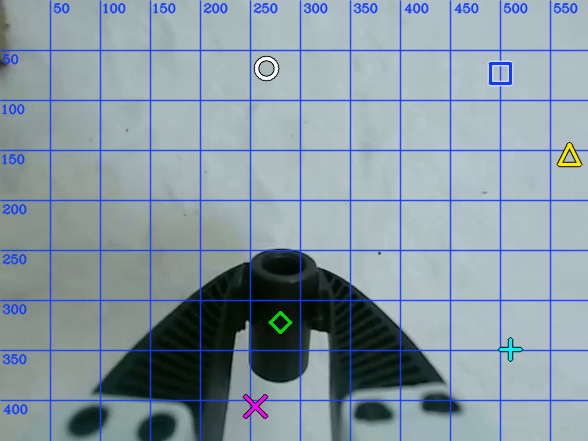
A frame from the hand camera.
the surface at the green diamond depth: 11.9 centimeters
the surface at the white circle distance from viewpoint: 16.7 centimeters
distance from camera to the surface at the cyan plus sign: 17.4 centimeters
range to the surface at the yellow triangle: 17.9 centimeters
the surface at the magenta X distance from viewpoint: 16.0 centimeters
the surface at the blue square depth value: 17.7 centimeters
